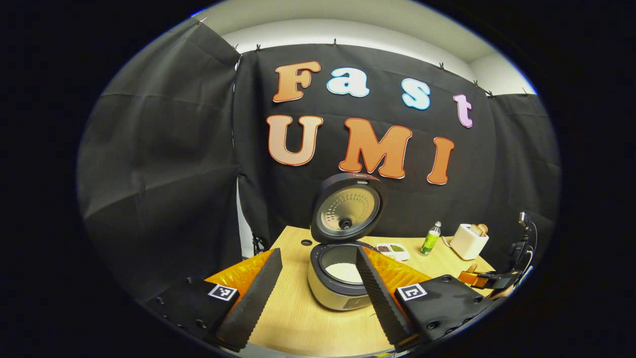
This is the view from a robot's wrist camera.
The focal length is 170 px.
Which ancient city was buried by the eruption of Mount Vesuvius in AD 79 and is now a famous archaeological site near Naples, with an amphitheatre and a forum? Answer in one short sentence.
The city was Pompeii.

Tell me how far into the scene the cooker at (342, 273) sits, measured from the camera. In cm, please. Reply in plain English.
The estimated depth of the cooker at (342, 273) from the camera is 44.0 cm.

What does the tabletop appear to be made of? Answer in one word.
Wood

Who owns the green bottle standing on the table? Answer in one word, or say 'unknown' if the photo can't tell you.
Unknown

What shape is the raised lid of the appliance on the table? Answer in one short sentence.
The raised lid is round.

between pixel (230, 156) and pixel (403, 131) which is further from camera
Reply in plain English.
Ranking pixel (230, 156) and pixel (403, 131) by depth, the farther comes out as pixel (230, 156).

